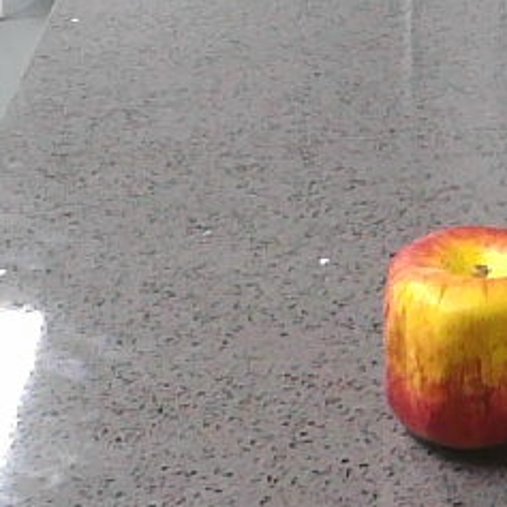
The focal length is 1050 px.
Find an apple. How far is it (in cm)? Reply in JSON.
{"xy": [475, 336], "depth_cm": 34.0}
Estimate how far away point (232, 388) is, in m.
0.413
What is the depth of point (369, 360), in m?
0.422
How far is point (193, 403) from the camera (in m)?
0.406
